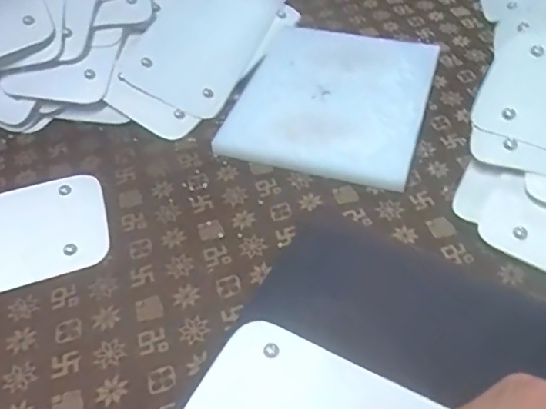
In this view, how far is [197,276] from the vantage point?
462 millimetres

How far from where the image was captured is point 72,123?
602mm

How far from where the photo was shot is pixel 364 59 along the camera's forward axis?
622mm

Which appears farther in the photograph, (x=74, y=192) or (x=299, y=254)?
(x=74, y=192)

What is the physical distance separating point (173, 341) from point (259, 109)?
271 mm

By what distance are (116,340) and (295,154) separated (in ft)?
0.809

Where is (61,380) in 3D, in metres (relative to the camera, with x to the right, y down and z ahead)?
(-0.162, 0.135, 0.404)

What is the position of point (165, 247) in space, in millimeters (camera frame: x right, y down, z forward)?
(-98, 40, 483)

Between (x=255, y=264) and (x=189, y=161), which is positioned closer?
(x=255, y=264)

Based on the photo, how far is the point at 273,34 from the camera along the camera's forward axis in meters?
0.682

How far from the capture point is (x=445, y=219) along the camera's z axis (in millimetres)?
484

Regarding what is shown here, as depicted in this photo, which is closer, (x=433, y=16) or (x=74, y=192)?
(x=74, y=192)

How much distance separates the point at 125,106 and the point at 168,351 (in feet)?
0.981

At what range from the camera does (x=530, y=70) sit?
498mm

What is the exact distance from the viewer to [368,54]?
0.627m

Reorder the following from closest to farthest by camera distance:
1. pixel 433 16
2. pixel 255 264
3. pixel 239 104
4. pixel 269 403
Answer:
pixel 269 403, pixel 255 264, pixel 239 104, pixel 433 16

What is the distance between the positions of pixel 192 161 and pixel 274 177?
90mm

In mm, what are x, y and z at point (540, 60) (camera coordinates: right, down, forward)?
(256, -138, 503)

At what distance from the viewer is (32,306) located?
0.447 metres

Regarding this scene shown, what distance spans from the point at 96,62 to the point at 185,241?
25.1cm

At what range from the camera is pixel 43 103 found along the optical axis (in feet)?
1.922

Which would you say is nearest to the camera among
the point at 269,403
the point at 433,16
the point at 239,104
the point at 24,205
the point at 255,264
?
the point at 269,403
